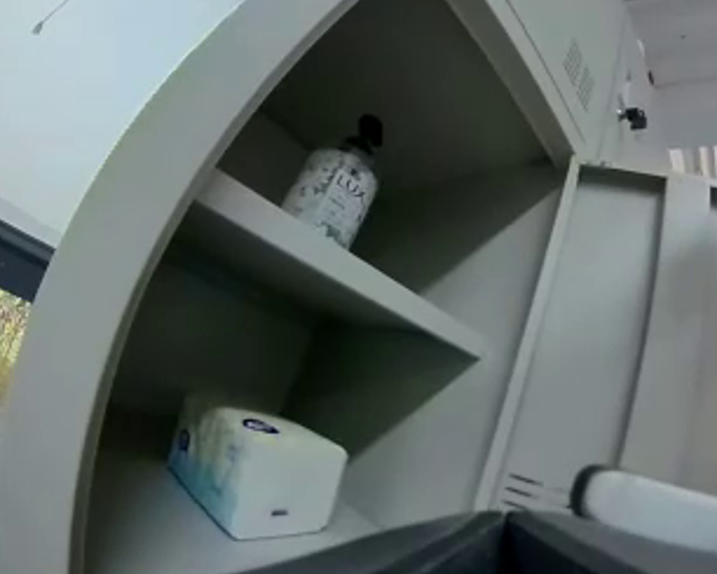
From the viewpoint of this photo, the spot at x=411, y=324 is 0.281 m away.
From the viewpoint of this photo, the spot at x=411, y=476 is 0.312 m away.
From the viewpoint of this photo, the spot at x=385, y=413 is 0.379 m away.
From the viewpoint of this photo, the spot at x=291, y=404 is 0.559 m away.
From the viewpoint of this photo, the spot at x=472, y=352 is 0.301 m away.
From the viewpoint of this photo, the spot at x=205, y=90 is 0.134 m away.
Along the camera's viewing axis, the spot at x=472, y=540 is 0.074 m out.
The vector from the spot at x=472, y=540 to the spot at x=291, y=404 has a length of 0.515 m.
